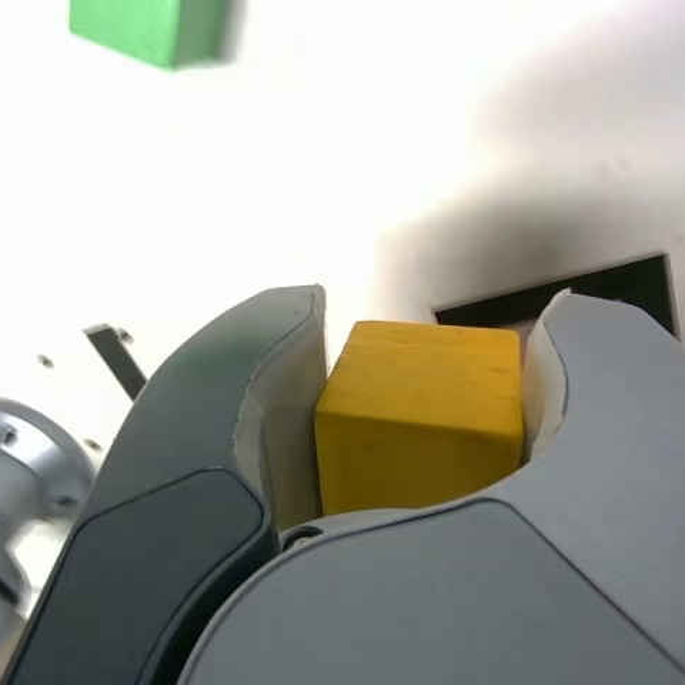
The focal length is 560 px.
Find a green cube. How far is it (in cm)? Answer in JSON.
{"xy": [171, 34], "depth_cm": 19.1}
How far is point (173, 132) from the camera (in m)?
0.24
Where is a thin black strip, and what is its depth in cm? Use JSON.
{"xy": [104, 338], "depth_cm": 31.6}
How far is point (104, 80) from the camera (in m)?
0.24
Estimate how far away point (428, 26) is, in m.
0.20
